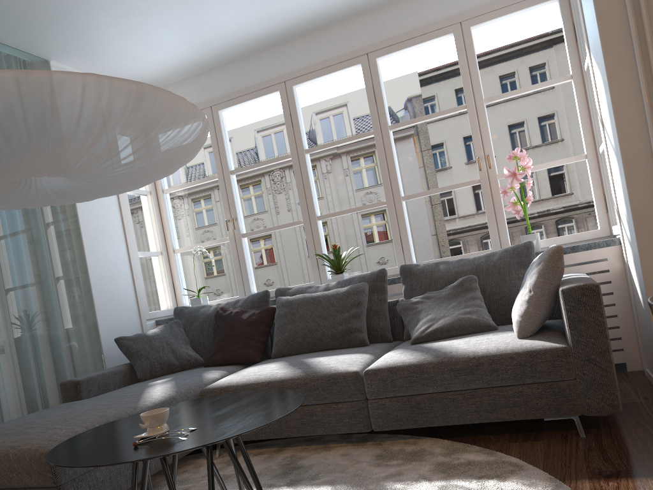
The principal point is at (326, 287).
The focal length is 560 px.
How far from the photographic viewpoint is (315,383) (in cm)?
284

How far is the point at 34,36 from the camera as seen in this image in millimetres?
3701

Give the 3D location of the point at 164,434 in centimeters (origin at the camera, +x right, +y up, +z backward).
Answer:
(-50, -46, -176)

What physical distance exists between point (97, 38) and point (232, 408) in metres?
3.10

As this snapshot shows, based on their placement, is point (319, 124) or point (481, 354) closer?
point (481, 354)

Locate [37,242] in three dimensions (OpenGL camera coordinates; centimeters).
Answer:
(-190, 30, -370)

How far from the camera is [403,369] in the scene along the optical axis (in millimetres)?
2670

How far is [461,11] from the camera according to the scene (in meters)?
3.92

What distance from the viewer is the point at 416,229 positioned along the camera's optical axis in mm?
58758

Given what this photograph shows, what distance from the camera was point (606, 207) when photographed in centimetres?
367

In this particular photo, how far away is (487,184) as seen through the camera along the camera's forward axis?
3928 millimetres

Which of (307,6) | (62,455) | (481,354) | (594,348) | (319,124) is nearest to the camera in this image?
(62,455)

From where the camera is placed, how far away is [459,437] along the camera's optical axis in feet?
8.97

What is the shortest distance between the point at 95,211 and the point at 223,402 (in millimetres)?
2684

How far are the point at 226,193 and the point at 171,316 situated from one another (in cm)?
116

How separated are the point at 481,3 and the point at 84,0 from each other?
258cm

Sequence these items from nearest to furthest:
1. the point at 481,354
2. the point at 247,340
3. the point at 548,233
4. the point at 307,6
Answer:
the point at 481,354 < the point at 247,340 < the point at 307,6 < the point at 548,233

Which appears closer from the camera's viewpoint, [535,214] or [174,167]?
[174,167]

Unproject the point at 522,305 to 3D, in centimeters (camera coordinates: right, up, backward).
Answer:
(93, -9, -269)

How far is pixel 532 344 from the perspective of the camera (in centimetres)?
251

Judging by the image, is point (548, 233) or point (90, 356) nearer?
point (90, 356)

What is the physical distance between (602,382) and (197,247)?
3.26m

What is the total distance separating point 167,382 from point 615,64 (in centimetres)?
294
